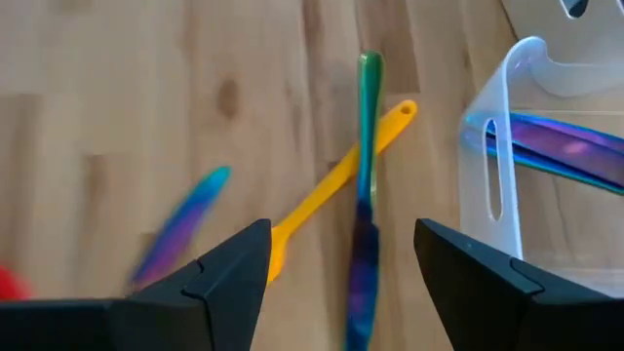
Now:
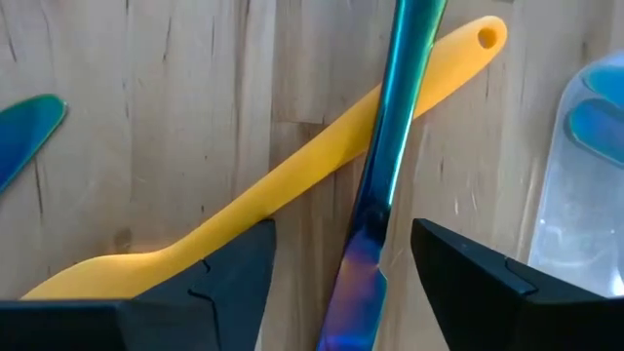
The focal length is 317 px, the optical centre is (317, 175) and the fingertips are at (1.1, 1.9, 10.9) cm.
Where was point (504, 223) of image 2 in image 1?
[441, 193]
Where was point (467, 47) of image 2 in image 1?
[397, 116]
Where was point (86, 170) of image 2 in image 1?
[239, 196]
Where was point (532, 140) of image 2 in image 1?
[446, 152]
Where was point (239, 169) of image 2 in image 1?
[302, 187]
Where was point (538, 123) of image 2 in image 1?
[447, 143]
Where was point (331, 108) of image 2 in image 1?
[340, 154]
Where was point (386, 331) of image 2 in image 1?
[387, 257]
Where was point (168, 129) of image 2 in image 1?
[270, 173]
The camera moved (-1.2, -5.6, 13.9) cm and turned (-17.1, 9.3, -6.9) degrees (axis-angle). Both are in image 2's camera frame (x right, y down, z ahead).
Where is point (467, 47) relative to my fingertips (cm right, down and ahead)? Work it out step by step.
Match in image 1: (397, 116)
Lens distortion: small
Without the rotation = (397, 116) rotated by (17.1, -9.3, 6.9) degrees = (362, 21)
Shift in x = 362 - 467 = -105 px
Pixels from centre = 362 - 317 = 45 px
Depth = (focal length · move right - pixels from centre · move ahead) / shift = (317 · (-1.2) - 45 · 13.9) / (-105) = (-380.4 - 625.5) / (-105) = -1005.9 / (-105) = 9.6 cm
Right of the camera = (x - centre x) · depth / focal length = (467 - 317) · 9.6 / 317 = 4.5 cm
Down from the camera = (y - centre y) · depth / focal length = (47 - 175) · 9.6 / 317 = -3.9 cm
From the fingertips = (right, down, depth) - fingertips = (4.5, -3.9, 9.6) - (1.1, 1.9, 10.9) = (3.4, -5.8, -1.3) cm
Between the fingers? no
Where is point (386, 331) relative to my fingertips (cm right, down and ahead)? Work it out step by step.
Match in image 1: (387, 257)
Lens distortion: small
Without the rotation = (387, 257) rotated by (17.1, -9.3, 6.9) degrees = (329, 164)
Shift in y = 164 - 331 = -167 px
Pixels from centre = 164 - 175 = -11 px
Depth = (focal length · move down - pixels from centre · move ahead) / shift = (317 · (-5.6) - (-11) · 13.9) / (-167) = (-1775.2 - (-152.9)) / (-167) = -1622.3 / (-167) = 9.7 cm
Right of the camera = (x - centre x) · depth / focal length = (386 - 317) · 9.7 / 317 = 2.1 cm
Down from the camera = (y - centre y) · depth / focal length = (331 - 175) · 9.7 / 317 = 4.8 cm
From the fingertips = (right, down, depth) - fingertips = (2.1, 4.8, 9.7) - (1.1, 1.9, 10.9) = (1.0, 2.9, -1.2) cm
Between the fingers? no
